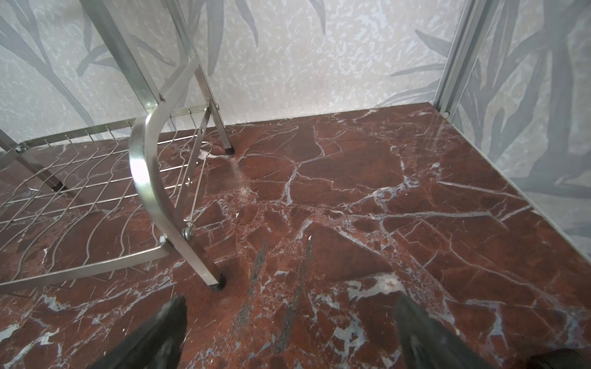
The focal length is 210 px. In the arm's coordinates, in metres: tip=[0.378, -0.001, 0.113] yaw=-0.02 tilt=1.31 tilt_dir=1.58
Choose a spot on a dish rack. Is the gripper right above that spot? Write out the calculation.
Dish rack: pixel (103, 183)
Spot straight below the gripper: (304, 359)
Error right in the picture ≈ -0.338 m
Error up in the picture ≈ 0.244 m
Picture right, in the arm's axes = (cos(yaw), sin(yaw)) = (cos(-0.02), sin(-0.02)) = (1.000, -0.020)
Picture up, in the arm's axes = (-sin(yaw), cos(yaw)) = (0.020, 1.000)
Move = error right × picture right + error up × picture up = -0.338 × (1.000, -0.020) + 0.244 × (0.020, 1.000) = (-0.333, 0.251) m
Target = tip + move = (0.378, -0.001) + (-0.333, 0.251) = (0.045, 0.250) m
Distance to move = √((-0.333)² + 0.251²) = 0.417 m
Lined up (within 0.02 m)? 0.417 ≥ 0.02, so no
